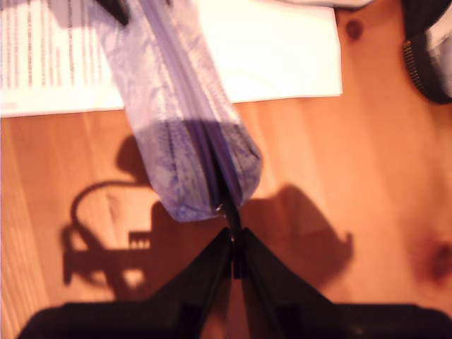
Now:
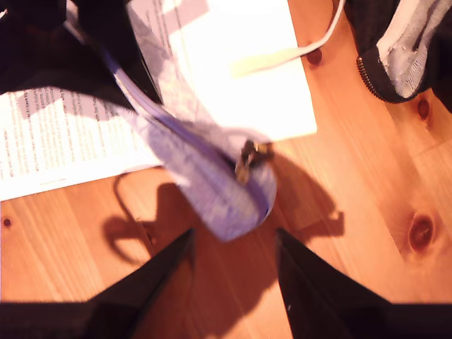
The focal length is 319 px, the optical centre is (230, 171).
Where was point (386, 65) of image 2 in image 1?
[438, 55]
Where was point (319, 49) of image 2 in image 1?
[360, 20]
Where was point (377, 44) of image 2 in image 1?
[430, 29]
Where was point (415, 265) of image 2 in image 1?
[428, 299]
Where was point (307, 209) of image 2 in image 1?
[314, 209]
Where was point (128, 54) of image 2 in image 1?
out of view
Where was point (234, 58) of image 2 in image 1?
[259, 8]
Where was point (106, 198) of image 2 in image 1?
[63, 147]
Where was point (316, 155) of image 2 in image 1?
[336, 146]
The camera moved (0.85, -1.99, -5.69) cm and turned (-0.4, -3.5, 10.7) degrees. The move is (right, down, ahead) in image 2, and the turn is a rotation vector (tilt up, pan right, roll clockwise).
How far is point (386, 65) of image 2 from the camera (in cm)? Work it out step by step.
Match in image 1: (438, 55)
Lens distortion: small
With the camera's turn undone = (438, 55) rotated by (0.4, 3.5, -10.7) degrees = (441, 8)
Shift in y = 8 - 65 = -57 px
Pixels from centre = 8 - 171 = -163 px
Depth = (focal length * move down - pixels from centre * move ahead) / shift = (319 * (-1.99) - (-163) * (-5.69)) / (-57) = (-634.81 - 927.47) / (-57) = -1562.28 / (-57) = 27.4 cm
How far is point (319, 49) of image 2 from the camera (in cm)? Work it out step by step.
Match in image 1: (360, 20)
Lens distortion: small
With the camera's turn undone = (360, 20) rotated by (0.4, 3.5, -10.7) degrees = (352, -10)
Shift in y = -10 - 49 = -59 px
Pixels from centre = -10 - 171 = -181 px
Depth = (focal length * move down - pixels from centre * move ahead) / shift = (319 * (-1.99) - (-181) * (-5.69)) / (-59) = (-634.81 - 1029.89) / (-59) = -1664.7 / (-59) = 28.2 cm
